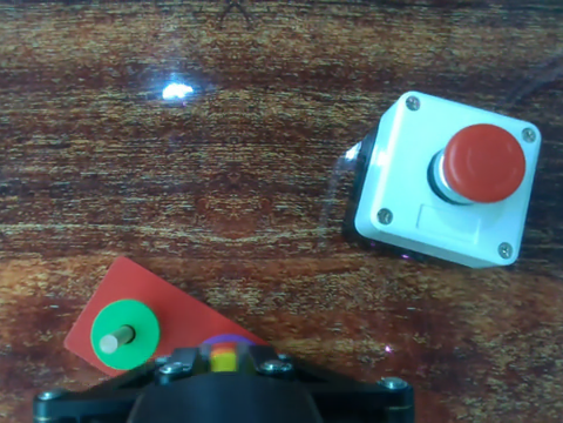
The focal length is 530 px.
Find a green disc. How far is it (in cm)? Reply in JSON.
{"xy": [127, 311], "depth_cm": 25.3}
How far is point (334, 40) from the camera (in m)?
0.329
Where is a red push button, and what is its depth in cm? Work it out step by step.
Location: (483, 154)
Opposite edges: (443, 163), (524, 163)
Apparent size = 524 - 443 = 81 px
Actual size: about 3.3 cm
Depth = focal length * actual size / apparent size = 530 * 3.3 / 81 = 21.6 cm
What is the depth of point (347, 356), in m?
0.302
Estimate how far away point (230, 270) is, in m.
0.308
